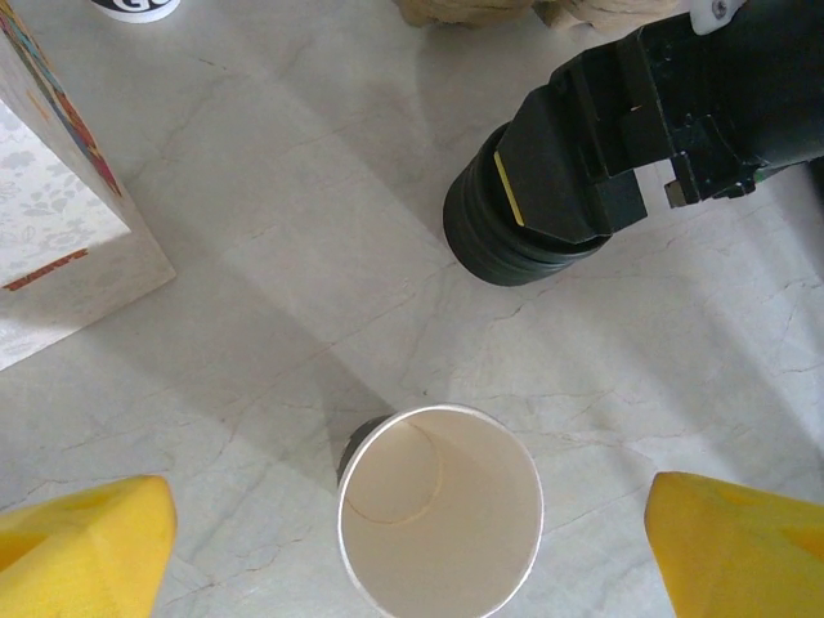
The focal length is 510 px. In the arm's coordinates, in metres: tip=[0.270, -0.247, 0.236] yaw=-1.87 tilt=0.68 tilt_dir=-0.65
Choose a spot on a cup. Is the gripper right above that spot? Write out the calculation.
Cup: at (442, 498)
Where the gripper would land: (308, 434)
Gap right in the picture ~ 0.077 m
Gap up in the picture ~ -0.038 m
Picture right, in the arm's axes = (cos(yaw), sin(yaw)) = (cos(-1.87), sin(-1.87)) = (-0.295, -0.956)
Picture up, in the arm's axes = (-sin(yaw), cos(yaw)) = (0.956, -0.295)
Move = gap right * picture right + gap up * picture up = 0.077 * (-0.295, -0.956) + (-0.038) * (0.956, -0.295) = (-0.059, -0.062) m
Target = tip + move = (0.270, -0.247) + (-0.059, -0.062) = (0.211, -0.309) m
Distance to move = sqrt((-0.059)**2 + (-0.062)**2) = 0.086 m
Lined up (within 0.02 m)? 0.086 >= 0.02, so no
